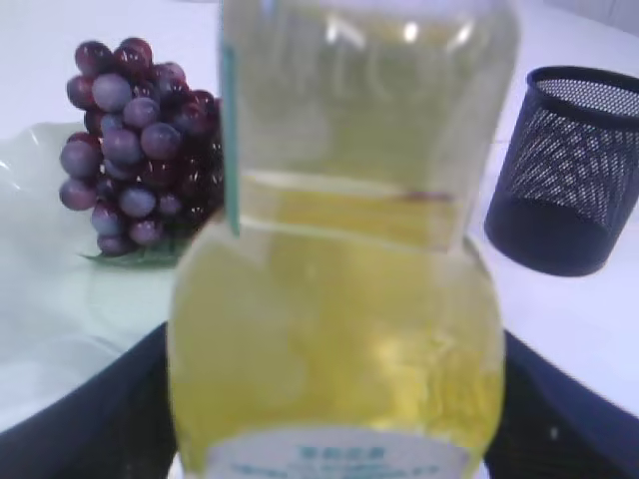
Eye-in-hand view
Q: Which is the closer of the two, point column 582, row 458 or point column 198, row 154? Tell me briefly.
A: That's point column 582, row 458.
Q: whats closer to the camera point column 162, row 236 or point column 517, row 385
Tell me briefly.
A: It looks like point column 517, row 385 is nearer.
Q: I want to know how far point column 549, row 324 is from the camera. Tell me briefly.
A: Looks like 25.6 centimeters.
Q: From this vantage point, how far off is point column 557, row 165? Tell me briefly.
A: Around 27.1 centimeters.
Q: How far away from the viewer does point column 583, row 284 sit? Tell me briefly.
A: Point column 583, row 284 sits about 28.5 centimeters away.
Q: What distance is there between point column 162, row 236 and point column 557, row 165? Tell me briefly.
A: 22.7 centimeters
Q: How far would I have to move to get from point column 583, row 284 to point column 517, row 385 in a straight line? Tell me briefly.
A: Roughly 22.4 centimeters.
